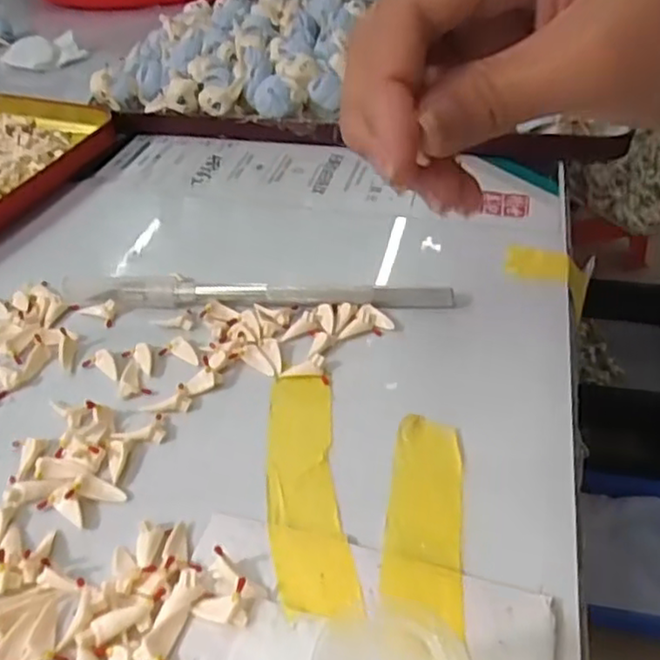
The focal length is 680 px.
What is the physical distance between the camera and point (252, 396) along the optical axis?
22.6 centimetres

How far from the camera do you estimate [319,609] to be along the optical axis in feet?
0.535

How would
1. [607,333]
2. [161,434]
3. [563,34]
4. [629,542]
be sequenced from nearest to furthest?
[563,34], [161,434], [629,542], [607,333]

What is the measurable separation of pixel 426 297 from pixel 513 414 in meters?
0.057

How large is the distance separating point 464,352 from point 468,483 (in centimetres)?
6.0

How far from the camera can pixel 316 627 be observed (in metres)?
0.159

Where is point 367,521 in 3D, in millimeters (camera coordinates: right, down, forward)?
(10, 52, 186)

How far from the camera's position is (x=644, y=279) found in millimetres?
1248

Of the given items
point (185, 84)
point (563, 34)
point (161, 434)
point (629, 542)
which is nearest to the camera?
point (563, 34)

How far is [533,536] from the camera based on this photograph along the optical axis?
0.184 meters

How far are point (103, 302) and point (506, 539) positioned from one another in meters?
0.169

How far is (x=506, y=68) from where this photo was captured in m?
0.184

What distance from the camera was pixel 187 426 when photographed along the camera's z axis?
0.215m

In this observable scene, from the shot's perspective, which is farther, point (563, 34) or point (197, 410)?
point (197, 410)

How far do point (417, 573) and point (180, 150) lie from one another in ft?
0.905

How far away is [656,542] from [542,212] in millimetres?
854

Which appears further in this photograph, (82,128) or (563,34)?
(82,128)

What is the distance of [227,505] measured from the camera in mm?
191

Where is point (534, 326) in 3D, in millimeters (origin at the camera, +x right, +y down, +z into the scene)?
(74, -1, 254)

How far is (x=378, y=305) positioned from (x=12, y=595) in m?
0.153

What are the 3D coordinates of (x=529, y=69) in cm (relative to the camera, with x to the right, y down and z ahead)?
(5.2, -6.8, 18.0)

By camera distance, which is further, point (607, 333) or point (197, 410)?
point (607, 333)

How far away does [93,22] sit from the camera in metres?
0.597
